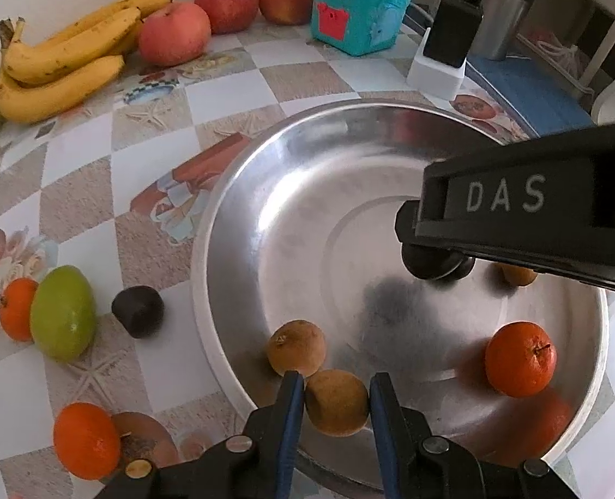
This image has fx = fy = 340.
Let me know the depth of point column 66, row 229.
18.5 centimeters
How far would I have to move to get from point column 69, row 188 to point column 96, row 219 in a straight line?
4.7 centimeters
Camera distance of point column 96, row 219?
18.8 centimeters
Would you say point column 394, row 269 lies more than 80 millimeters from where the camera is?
Yes
